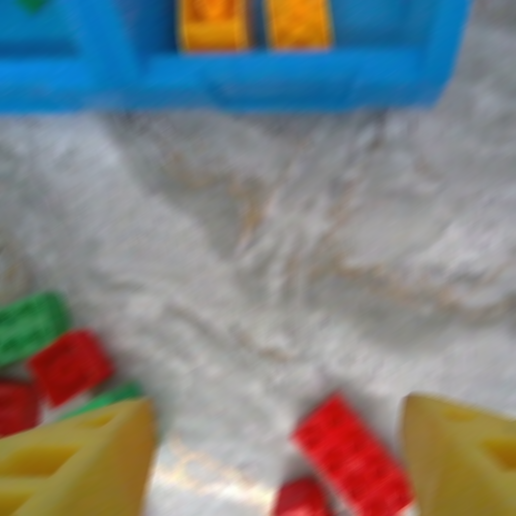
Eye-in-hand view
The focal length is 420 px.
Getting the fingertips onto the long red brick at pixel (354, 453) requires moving 0.04 m right, 0.10 m down and 0.08 m forward.
